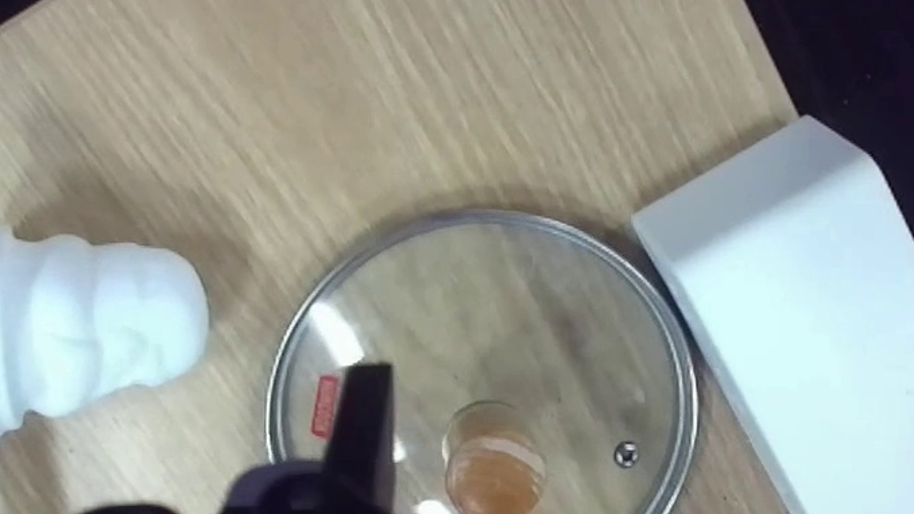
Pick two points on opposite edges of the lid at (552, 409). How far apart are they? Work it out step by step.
Actual size ≈ 17.2 cm
Edges: (315, 290), (684, 475)
Apparent size = √((684 - 315)² + (475 - 290)²) = 413 px
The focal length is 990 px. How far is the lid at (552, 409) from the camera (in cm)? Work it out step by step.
Depth = focal length · actual size / apparent size = 990 · 17.2 / 413 = 41.2 cm
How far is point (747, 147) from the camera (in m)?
0.39
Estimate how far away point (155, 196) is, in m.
0.38
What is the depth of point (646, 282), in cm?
39.2
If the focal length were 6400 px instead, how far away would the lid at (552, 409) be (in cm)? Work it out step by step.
Depth = focal length · actual size / apparent size = 6400 · 17.2 / 413 = 266.5 cm
